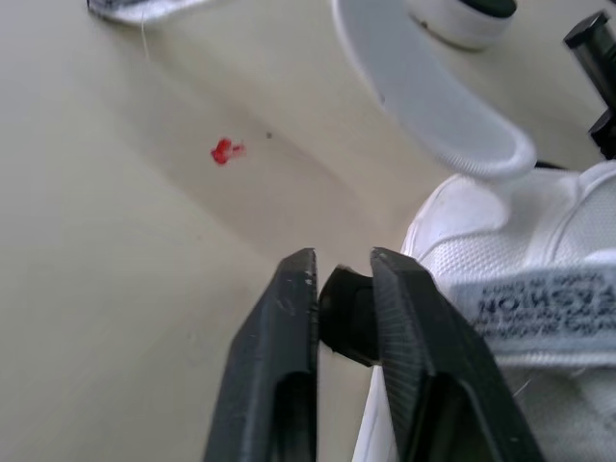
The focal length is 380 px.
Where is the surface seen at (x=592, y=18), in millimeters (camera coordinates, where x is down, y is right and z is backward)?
(-83, 109, -144)

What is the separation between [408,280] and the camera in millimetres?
76

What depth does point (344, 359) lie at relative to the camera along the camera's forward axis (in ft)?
0.371

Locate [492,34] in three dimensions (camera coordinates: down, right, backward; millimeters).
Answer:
(-134, 123, -251)

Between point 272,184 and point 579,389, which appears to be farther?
point 272,184

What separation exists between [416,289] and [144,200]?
3.51 inches

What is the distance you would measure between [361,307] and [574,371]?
1.72 inches

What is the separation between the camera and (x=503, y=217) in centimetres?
11.1

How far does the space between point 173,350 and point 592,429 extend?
97 millimetres

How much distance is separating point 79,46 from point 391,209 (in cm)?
13.5

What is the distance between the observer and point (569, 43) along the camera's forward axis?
14.8 centimetres

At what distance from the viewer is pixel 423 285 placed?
0.244 ft

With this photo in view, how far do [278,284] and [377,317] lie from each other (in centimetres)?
2.3

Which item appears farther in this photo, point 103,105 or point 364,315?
point 103,105

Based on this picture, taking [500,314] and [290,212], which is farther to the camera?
[290,212]

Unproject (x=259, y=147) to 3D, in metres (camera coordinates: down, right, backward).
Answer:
(-0.034, -0.019, -0.149)

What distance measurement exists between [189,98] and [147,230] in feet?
0.202

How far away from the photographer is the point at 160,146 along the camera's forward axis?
0.132 metres

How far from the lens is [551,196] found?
0.115m

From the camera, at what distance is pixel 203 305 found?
110mm

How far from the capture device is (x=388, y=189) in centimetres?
16.0
